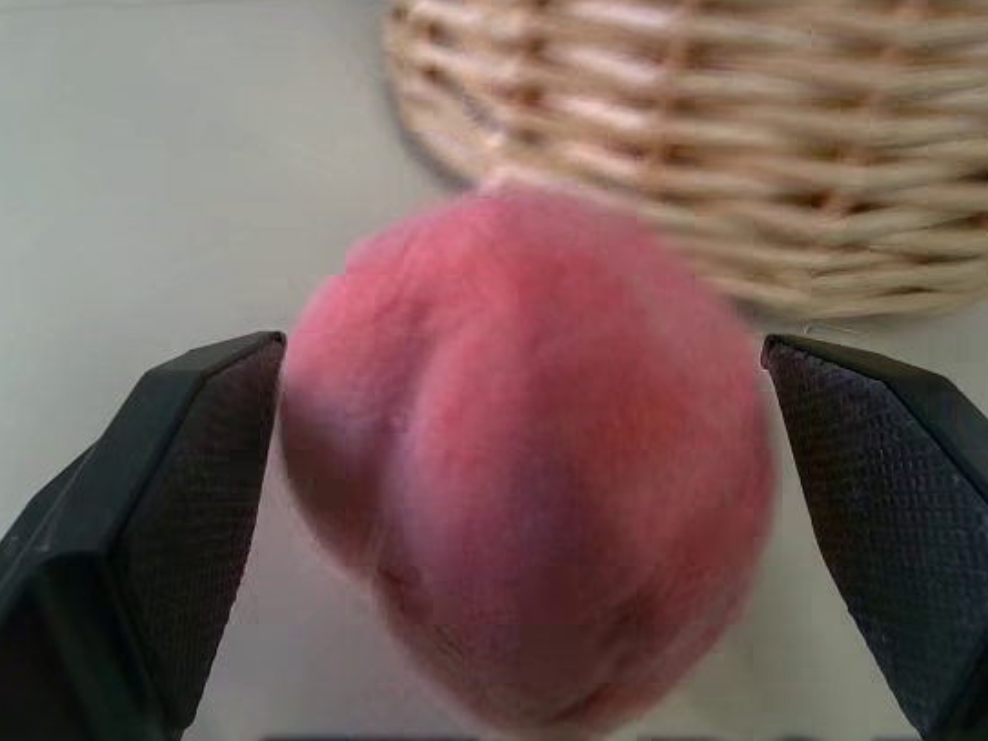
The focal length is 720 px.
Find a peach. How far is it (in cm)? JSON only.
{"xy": [517, 448], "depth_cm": 7.3}
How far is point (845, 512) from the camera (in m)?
0.08
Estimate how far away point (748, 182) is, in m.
0.14
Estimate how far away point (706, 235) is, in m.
0.14
